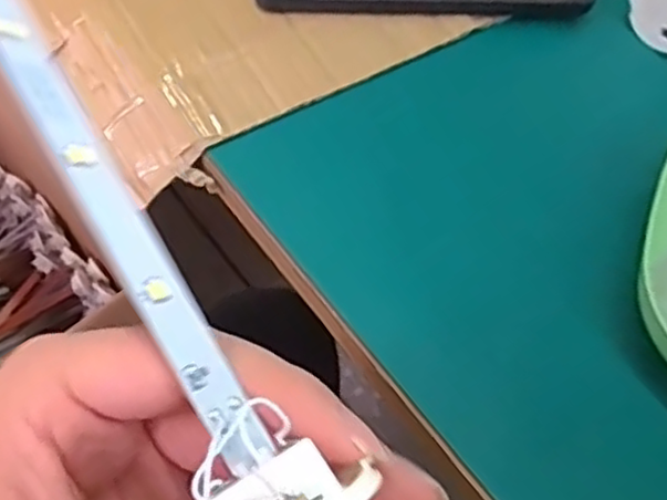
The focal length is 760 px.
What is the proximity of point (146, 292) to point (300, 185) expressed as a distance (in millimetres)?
203

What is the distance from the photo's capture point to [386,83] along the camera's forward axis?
1.193 feet

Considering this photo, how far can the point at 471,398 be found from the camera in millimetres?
334

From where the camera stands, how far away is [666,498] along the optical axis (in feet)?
0.97

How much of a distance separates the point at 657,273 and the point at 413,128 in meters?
0.12

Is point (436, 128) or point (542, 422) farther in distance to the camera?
point (436, 128)

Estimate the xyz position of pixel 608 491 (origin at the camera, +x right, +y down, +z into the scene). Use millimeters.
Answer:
(106, 93, 303)

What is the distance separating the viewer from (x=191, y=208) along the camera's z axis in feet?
1.10

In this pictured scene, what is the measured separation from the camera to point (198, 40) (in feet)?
1.19

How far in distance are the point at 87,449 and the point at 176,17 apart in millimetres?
259

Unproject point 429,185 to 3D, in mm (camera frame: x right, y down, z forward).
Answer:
(44, -30, 359)

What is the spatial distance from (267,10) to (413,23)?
0.07 meters

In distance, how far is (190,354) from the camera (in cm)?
15.0

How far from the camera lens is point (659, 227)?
0.33 meters

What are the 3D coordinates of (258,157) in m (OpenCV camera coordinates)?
(-0.034, -0.042, 0.342)

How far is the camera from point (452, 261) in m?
0.35

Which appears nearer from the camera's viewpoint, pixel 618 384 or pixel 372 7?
pixel 618 384

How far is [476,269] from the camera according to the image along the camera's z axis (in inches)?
13.68

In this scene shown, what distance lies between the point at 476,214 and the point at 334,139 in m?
0.07

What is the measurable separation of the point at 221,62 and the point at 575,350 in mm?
203
